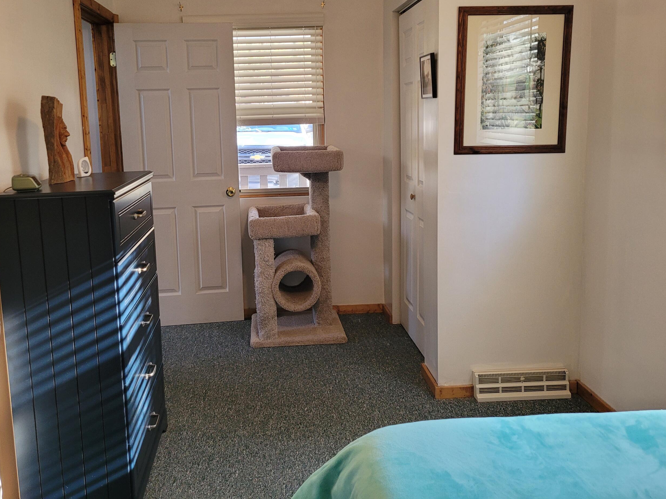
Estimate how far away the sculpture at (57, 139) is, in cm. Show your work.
Edges: (52, 96), (62, 182)
Actual span ≈ 32.6 cm
Apparent span = √((62 − 52)² + (182 − 96)²) = 87 px
Focal length ≈ 610 px
Distance = focal length × actual span ÷ apparent span = 610 × 32.6 ÷ 87 = 228.6 cm
